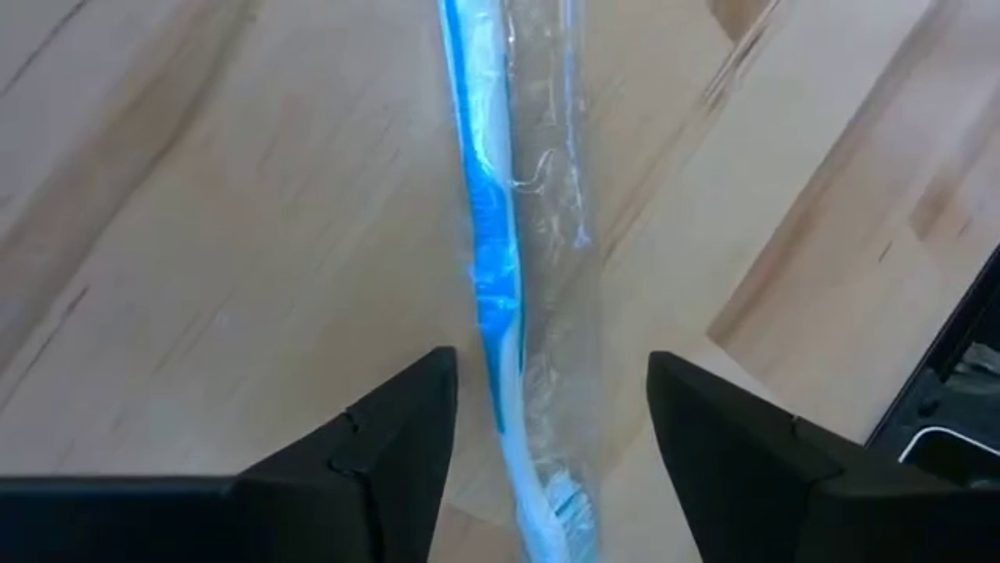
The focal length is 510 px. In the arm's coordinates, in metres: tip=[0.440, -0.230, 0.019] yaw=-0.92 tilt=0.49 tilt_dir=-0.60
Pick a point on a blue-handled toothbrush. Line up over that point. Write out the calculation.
Blue-handled toothbrush: pixel (492, 266)
Spot straight below the gripper: (550, 374)
Offset right in the image ≈ -0.016 m
Offset up in the image ≈ 0.025 m
Image right, in the arm's axes = (cos(yaw), sin(yaw)) = (cos(-0.92), sin(-0.92)) = (0.606, -0.796)
Image up, in the arm's axes = (-sin(yaw), cos(yaw)) = (0.796, 0.606)
Move = offset right * image right + offset up * image up = -0.016 * (0.606, -0.796) + 0.025 * (0.796, 0.606) = (0.010, 0.028) m
New position = tip + move = (0.440, -0.230) + (0.010, 0.028) = (0.450, -0.202) m
Distance to move = sqrt(0.010^2 + 0.028^2) = 0.030 m
Lined up before moving (within 0.02 m)? 0.030 >= 0.02, so no
